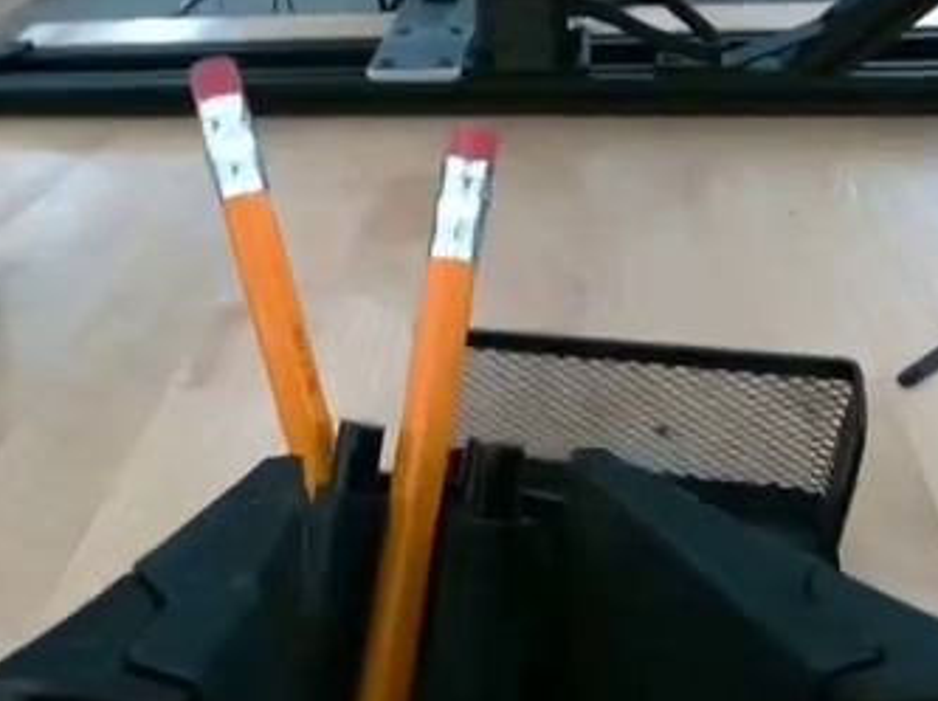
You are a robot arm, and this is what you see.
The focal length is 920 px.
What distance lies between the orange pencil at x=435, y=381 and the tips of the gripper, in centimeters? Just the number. 1.3
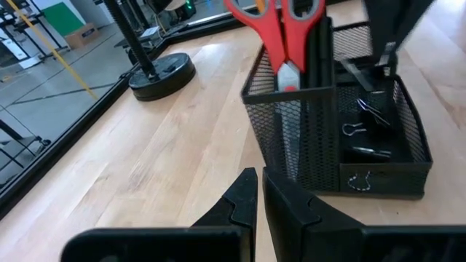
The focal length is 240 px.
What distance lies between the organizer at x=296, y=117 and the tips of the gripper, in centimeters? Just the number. 5.5
